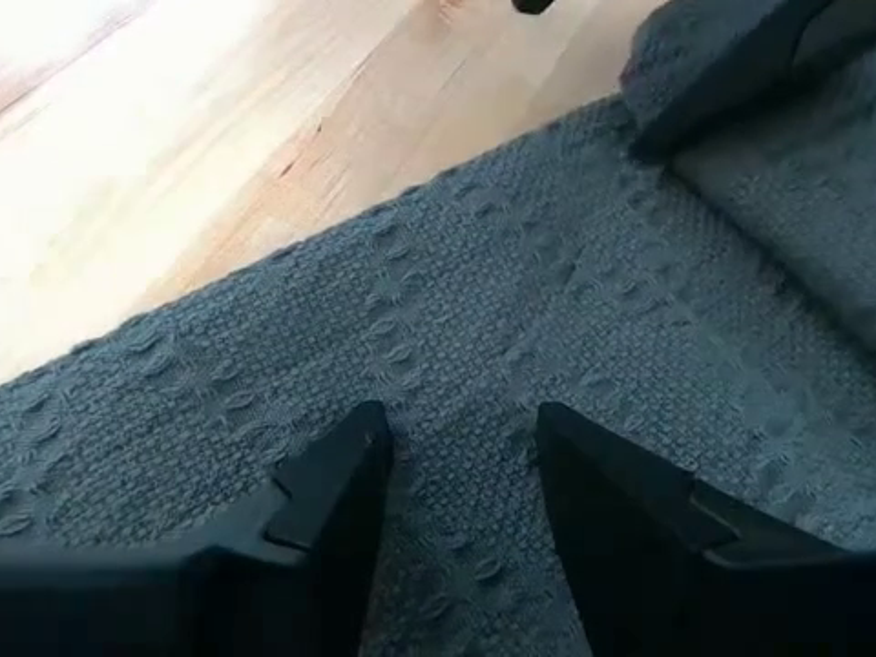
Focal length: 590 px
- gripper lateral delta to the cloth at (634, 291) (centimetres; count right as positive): 4.0
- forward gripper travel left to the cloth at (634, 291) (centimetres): 3.2
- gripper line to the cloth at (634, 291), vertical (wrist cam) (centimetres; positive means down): -1.9
